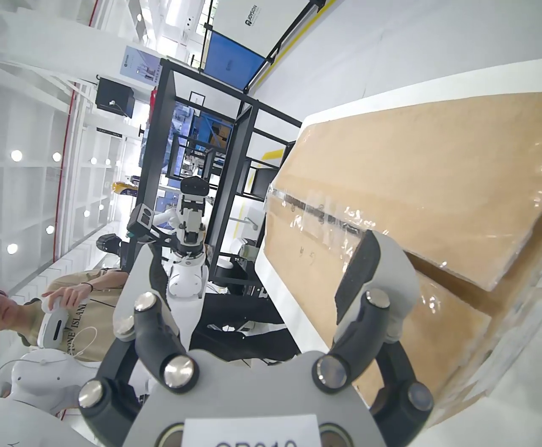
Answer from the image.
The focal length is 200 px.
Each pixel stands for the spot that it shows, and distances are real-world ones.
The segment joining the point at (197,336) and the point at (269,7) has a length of 349 cm.
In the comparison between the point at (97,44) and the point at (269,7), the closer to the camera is the point at (269,7).
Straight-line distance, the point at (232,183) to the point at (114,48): 417 cm.
